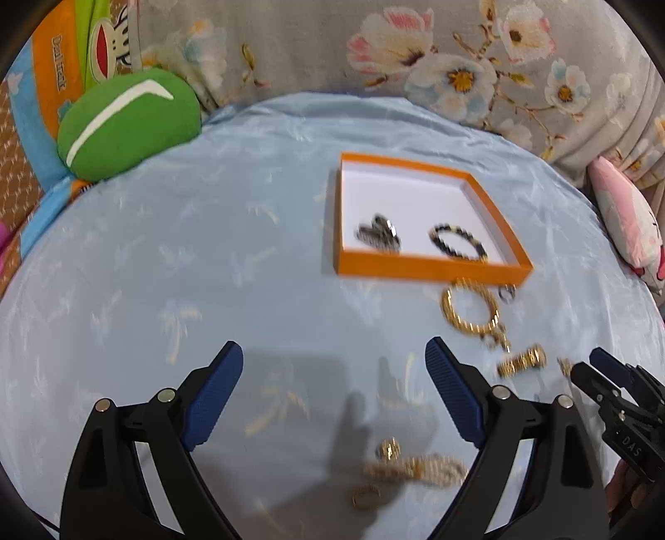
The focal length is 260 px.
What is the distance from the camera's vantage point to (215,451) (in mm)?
116

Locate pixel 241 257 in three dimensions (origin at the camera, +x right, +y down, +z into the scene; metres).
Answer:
(-0.085, -0.012, 0.228)

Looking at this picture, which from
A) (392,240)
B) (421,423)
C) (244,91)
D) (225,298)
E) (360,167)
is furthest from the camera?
(244,91)

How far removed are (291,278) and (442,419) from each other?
16.3cm

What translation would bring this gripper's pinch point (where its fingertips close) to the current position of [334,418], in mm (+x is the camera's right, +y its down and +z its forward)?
(2, 59, 11)

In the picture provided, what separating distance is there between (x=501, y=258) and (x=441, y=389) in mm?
238

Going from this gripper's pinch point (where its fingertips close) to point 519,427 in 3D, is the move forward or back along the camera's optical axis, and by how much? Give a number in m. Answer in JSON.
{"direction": "back", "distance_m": 0.083}

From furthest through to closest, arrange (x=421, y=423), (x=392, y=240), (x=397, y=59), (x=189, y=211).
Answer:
(x=397, y=59) → (x=189, y=211) → (x=392, y=240) → (x=421, y=423)

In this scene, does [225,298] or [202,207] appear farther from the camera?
[202,207]

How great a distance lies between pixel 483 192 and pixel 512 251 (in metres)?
0.111

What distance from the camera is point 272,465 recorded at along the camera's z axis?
0.116 metres

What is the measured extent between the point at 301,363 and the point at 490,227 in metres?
0.290

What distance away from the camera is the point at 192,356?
15.8 centimetres

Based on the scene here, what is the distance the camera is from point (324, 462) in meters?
0.121

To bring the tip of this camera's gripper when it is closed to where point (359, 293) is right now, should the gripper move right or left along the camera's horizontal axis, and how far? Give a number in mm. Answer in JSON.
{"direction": "right", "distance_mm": 23}

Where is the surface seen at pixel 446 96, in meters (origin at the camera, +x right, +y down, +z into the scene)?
(0.264, -0.403, 0.448)

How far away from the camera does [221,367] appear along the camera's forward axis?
0.283 ft

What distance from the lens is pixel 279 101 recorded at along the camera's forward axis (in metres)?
0.462

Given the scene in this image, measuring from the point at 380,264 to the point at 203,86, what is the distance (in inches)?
24.12

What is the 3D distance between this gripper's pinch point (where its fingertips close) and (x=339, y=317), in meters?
0.064

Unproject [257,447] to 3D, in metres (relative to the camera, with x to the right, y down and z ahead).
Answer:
(-0.045, 0.108, 0.123)

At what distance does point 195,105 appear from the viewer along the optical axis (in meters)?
0.445

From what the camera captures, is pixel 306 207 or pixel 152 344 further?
pixel 306 207

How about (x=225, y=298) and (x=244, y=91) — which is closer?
(x=225, y=298)

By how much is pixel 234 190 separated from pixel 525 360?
0.378 meters

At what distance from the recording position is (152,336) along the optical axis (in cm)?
16.2

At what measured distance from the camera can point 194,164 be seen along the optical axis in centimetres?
36.0
